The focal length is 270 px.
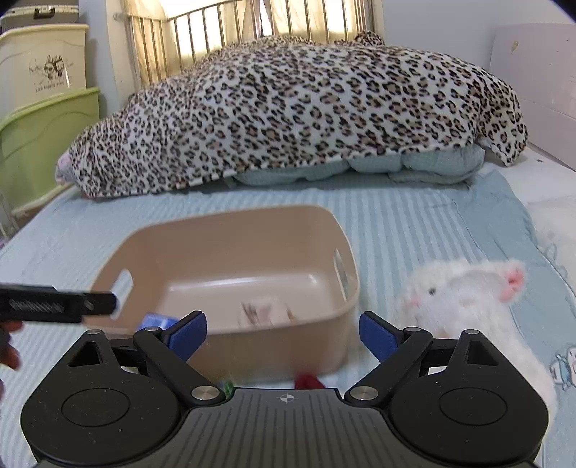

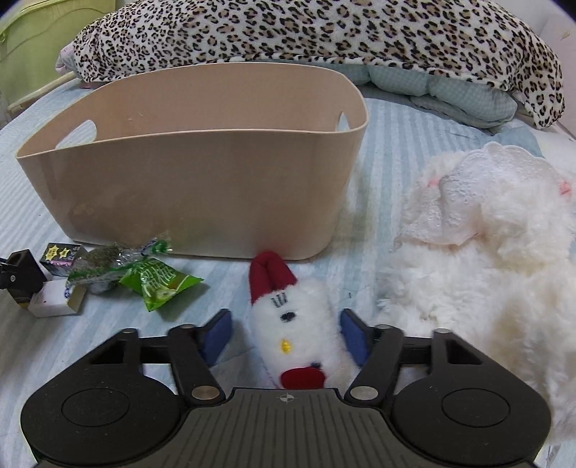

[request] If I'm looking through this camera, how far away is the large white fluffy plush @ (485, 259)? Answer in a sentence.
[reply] The z-distance from the camera to the large white fluffy plush @ (485, 259) is 11.6 centimeters.
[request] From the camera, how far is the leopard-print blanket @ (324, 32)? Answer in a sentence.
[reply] Looking through the camera, the leopard-print blanket @ (324, 32) is about 40.1 centimeters away.
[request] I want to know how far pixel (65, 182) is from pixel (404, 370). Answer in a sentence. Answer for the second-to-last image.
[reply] Measured in 3D, the distance from pixel (65, 182) to pixel (404, 370) is 120.8 centimeters.
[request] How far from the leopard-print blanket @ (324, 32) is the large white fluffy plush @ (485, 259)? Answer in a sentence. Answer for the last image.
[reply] The segment joining the large white fluffy plush @ (485, 259) and the leopard-print blanket @ (324, 32) has a length of 52.8 centimeters.
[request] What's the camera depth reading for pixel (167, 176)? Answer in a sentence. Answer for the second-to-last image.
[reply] From the lens, pixel (167, 176) is about 67.4 centimeters away.
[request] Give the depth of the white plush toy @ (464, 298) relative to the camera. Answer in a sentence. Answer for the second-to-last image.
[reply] The camera is separated from the white plush toy @ (464, 298) by 17.9 centimeters.
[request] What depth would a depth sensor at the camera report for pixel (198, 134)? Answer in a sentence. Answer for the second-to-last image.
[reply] The distance between the lens and pixel (198, 134) is 59.6 centimeters.
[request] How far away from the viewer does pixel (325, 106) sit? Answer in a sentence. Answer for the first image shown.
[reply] From the lens, pixel (325, 106) is about 52.0 centimeters away.
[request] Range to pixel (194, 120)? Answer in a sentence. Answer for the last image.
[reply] Measured from the camera, pixel (194, 120) is 29.6 centimeters away.
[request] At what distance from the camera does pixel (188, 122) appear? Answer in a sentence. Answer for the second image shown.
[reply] The z-distance from the camera to pixel (188, 122) is 29.8 centimeters.
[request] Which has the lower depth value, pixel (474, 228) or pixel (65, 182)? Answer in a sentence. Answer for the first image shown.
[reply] Between pixel (65, 182) and pixel (474, 228), the nearer to the camera turns out to be pixel (474, 228).
